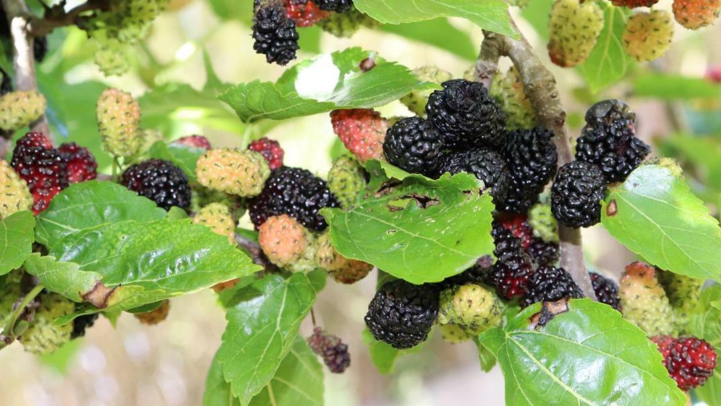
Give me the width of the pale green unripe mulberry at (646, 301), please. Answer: Measured across, the pale green unripe mulberry at (646, 301) comes to 1.3 cm.
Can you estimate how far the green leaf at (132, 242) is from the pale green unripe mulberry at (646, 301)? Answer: The 3D distance between the pale green unripe mulberry at (646, 301) and the green leaf at (132, 242) comes to 13.7 cm.
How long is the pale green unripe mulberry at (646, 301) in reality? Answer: End to end, the pale green unripe mulberry at (646, 301) spans about 2.1 cm.
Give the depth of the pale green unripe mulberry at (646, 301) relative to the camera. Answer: Measured from the camera, the pale green unripe mulberry at (646, 301) is 32.4 cm away.
